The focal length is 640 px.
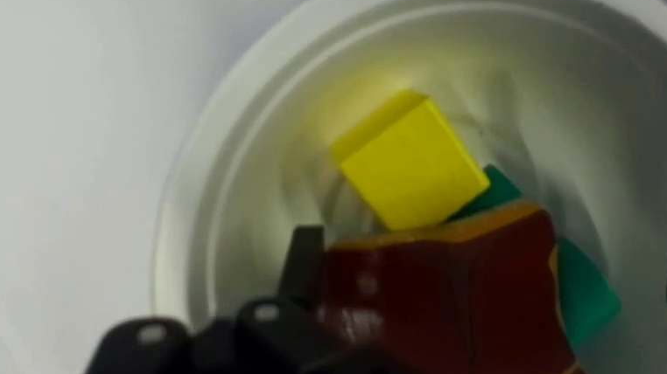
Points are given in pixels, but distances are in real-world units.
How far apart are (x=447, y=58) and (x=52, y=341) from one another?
15.3 cm

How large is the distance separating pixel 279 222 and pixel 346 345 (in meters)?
0.088

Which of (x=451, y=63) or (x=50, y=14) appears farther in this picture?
(x=50, y=14)

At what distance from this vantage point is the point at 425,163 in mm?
177

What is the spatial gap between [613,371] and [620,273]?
3.1cm

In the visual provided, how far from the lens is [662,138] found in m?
0.172

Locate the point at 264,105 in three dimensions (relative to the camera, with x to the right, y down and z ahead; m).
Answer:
(-0.015, -0.019, 0.146)

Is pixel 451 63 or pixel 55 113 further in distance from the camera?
pixel 55 113

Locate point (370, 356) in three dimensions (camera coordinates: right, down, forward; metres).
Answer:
(0.006, 0.025, 0.096)

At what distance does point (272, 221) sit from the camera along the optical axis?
18.1 cm

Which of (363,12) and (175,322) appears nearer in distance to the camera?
(175,322)

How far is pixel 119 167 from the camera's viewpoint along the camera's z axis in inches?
8.10

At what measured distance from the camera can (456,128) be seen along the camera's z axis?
19.4 centimetres

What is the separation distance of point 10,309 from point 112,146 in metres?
0.062

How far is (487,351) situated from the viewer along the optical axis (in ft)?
0.505

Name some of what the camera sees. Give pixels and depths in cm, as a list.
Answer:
- yellow block (414, 162): 17.7 cm
- toy steak (440, 288): 15.5 cm
- green block (586, 288): 18.6 cm

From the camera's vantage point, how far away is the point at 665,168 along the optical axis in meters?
0.177

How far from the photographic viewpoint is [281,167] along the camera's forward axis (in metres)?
0.175
